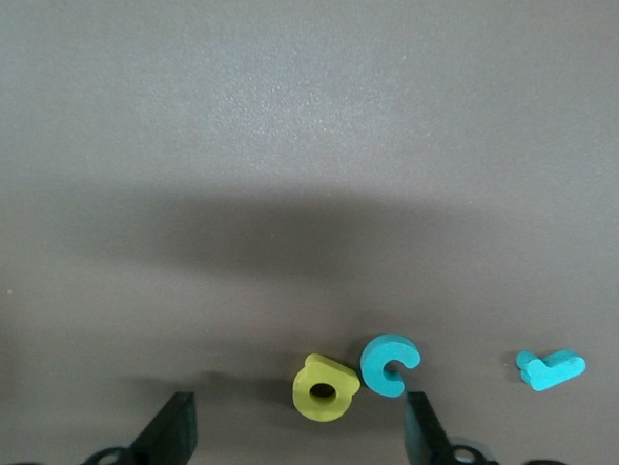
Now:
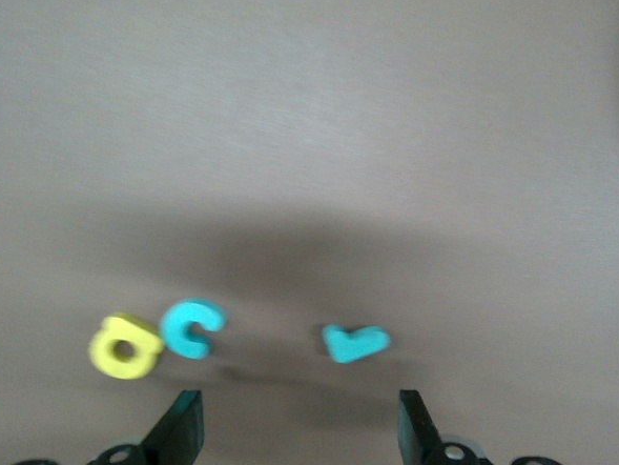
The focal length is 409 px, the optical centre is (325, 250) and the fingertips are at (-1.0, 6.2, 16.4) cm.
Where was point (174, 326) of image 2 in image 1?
[375, 367]
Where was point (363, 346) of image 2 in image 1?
[562, 373]
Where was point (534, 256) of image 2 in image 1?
out of view
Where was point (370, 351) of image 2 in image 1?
[569, 378]
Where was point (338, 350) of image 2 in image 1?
[536, 379]
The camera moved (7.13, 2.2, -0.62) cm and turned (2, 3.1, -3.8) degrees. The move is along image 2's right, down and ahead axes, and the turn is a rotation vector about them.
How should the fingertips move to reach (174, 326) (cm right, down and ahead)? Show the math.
In image 1: (375, 367)
Lens distortion: small
Corrected for the turn = (375, 367) rotated by (-2, -3.1, 3.8) degrees = (345, 384)
Parallax in x = 345 - 174 = 171 px
Pixels from centre = 345 - 325 = 20 px
Depth = (focal length · move right - pixels from centre · move ahead) / parallax = (409 · 7.13 - 20 · (-0.62)) / 171 = (2916.17 - (-12.4)) / 171 = 2928.57 / 171 = 17.1 cm
Right of the camera = (x - centre x) · depth / focal length = (174 - 325) · 17.1 / 409 = -6.3 cm
Down from the camera = (y - centre y) · depth / focal length = (326 - 250) · 17.1 / 409 = 3.2 cm
Offset = (right, down, depth) - fingertips = (-6.3, 3.2, 17.1) - (-1.0, 6.2, 16.4) = (-5.3, -3.0, 0.7) cm
Between the fingers? no
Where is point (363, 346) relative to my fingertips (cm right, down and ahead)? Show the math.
In image 1: (562, 373)
Lens distortion: small
Corrected for the turn = (562, 373) rotated by (-2, -3.1, 3.8) degrees = (527, 399)
Parallax in x = 527 - 363 = 164 px
Pixels from centre = 527 - 325 = 202 px
Depth = (focal length · move right - pixels from centre · move ahead) / parallax = (409 · 7.13 - 202 · (-0.62)) / 164 = (2916.17 - (-125.24)) / 164 = 3041.41 / 164 = 18.5 cm
Right of the camera = (x - centre x) · depth / focal length = (363 - 325) · 18.5 / 409 = 1.7 cm
Down from the camera = (y - centre y) · depth / focal length = (346 - 250) · 18.5 / 409 = 4.3 cm
Offset = (right, down, depth) - fingertips = (1.7, 4.3, 18.5) - (-1.0, 6.2, 16.4) = (2.7, -1.9, 2.1) cm
Between the fingers? no
